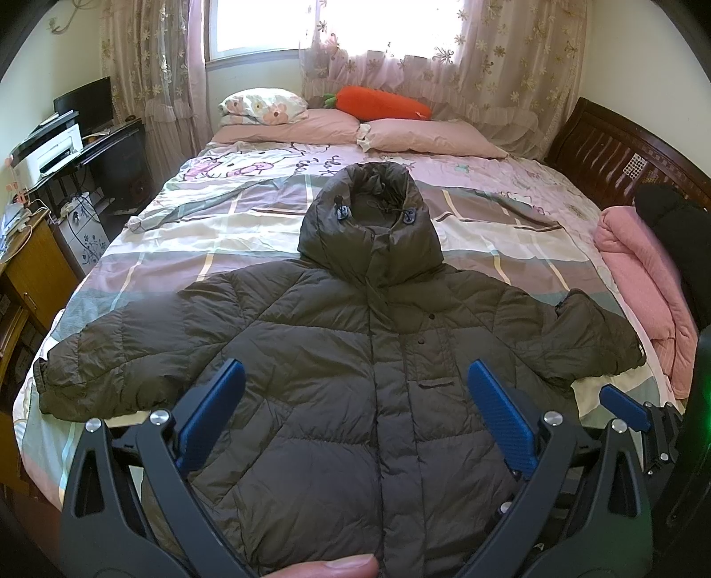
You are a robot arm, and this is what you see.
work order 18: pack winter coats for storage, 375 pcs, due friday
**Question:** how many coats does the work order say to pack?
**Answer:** the work order says to pack 375 pcs.

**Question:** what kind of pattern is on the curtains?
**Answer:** a floral pattern

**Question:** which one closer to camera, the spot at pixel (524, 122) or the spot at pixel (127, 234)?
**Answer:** The spot at pixel (127, 234).

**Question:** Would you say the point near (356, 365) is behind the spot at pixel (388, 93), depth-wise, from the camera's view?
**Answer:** No.

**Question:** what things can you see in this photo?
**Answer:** there's a dark puffer jacket on a bed, some pillows, a carrot-shaped cushion, curtains, a printer, a monitor and robot gripper arms.

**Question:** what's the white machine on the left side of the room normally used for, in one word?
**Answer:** printing

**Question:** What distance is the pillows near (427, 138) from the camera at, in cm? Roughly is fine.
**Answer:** 101 centimetres.

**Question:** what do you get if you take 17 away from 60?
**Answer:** 60 minus 17 is 43.

